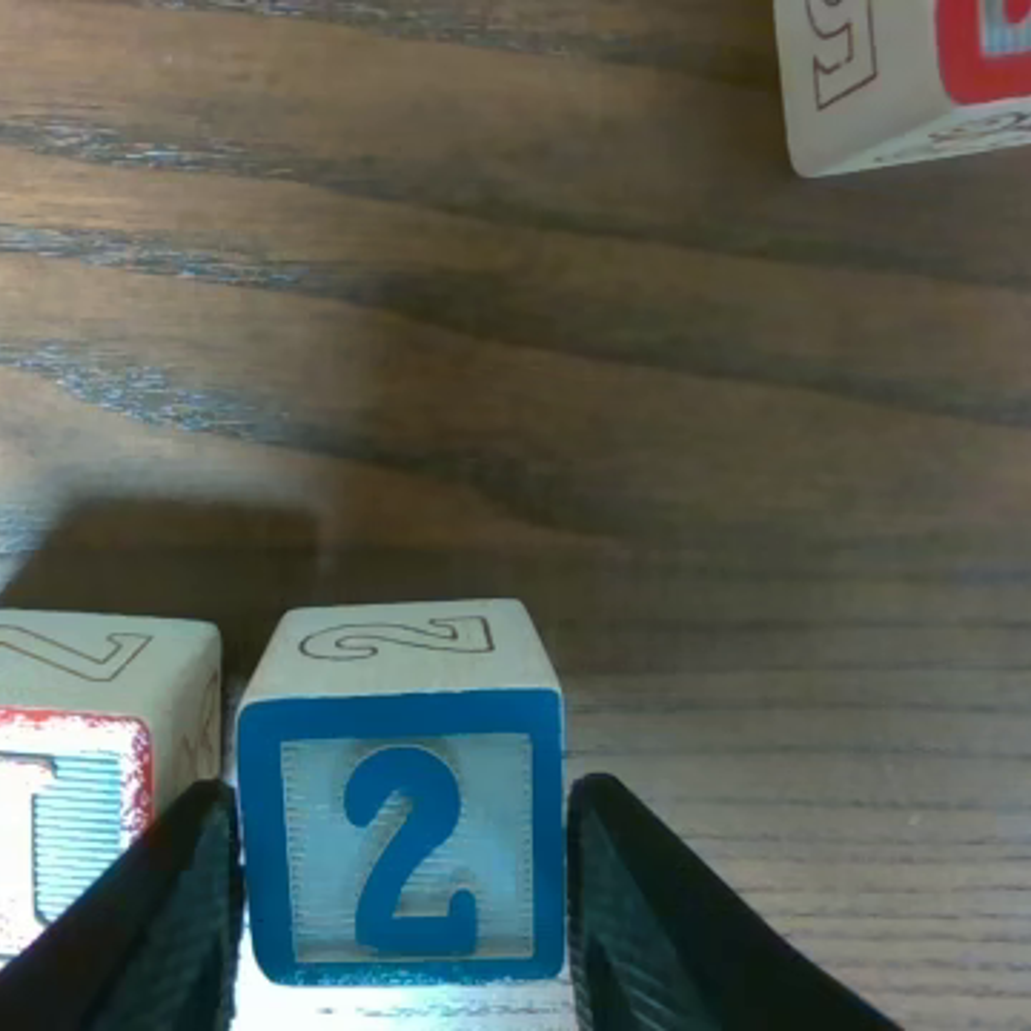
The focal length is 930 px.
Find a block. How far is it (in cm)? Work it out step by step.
Position in the image: (396, 720)
Opposite edges: (240, 798), (561, 788)
Apparent size = sqrt((561 - 240)^2 + (798 - 788)^2) = 321 px
Physical size: about 2.9 cm
Distance = focal length * physical size / apparent size = 930 * 2.9 / 321 = 8.4 cm
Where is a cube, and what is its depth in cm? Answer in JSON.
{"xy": [926, 81], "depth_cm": 7.5}
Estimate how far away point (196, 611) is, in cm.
11.3
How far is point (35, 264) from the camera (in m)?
0.107
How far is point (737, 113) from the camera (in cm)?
10.2
